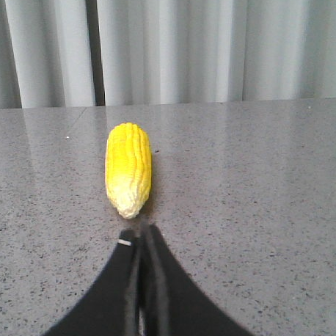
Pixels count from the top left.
Q: Sideways adjustment for the corn at 128,168 (centimeters)?
A: 1.0cm to the left.
Q: How much more forward travel do the fingers need to be level with the corn at 128,168 (centimeters)?
A: About 20.5cm.
